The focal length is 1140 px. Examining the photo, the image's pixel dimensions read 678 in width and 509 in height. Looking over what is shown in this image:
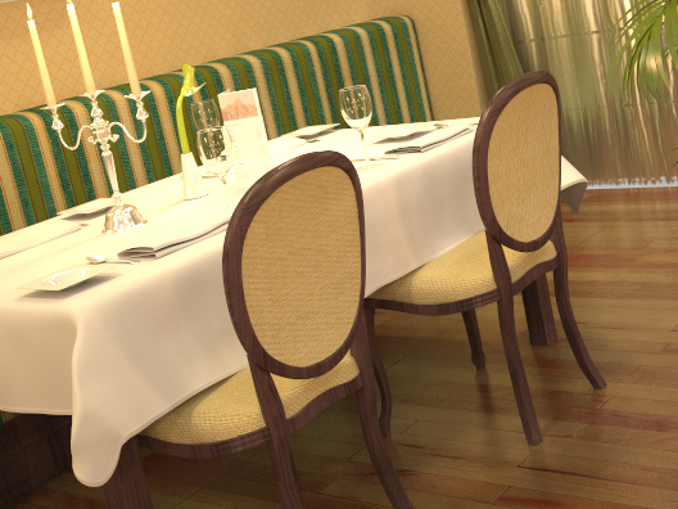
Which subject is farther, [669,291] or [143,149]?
[143,149]

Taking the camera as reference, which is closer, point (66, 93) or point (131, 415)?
point (131, 415)

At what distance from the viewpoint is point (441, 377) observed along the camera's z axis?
3.63 metres

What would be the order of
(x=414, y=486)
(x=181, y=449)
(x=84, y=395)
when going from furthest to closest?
(x=414, y=486) > (x=181, y=449) > (x=84, y=395)

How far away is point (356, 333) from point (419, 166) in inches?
28.4

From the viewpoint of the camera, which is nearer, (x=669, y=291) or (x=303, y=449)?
(x=303, y=449)

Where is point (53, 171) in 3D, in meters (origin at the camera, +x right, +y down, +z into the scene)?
(-1.05, -0.31, 4.25)

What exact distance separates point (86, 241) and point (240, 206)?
89 cm

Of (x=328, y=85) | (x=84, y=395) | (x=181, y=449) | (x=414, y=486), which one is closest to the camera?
(x=84, y=395)

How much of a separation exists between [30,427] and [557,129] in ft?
5.81

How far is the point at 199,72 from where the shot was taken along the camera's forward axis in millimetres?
4795

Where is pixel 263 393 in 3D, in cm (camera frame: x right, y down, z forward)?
(-15, 28, 237)

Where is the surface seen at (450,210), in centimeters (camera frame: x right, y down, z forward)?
(31, -13, 321)

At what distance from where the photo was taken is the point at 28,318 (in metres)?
2.43

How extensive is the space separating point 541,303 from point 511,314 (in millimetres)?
690

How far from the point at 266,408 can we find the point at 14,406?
0.58 m

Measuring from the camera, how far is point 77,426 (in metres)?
2.24

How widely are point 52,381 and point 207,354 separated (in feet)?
1.07

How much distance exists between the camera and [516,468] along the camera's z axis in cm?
291

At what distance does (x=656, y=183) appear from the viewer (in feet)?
17.9

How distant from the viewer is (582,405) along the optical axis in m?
3.19

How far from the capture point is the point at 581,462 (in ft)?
9.40

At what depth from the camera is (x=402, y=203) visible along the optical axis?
3.05 m
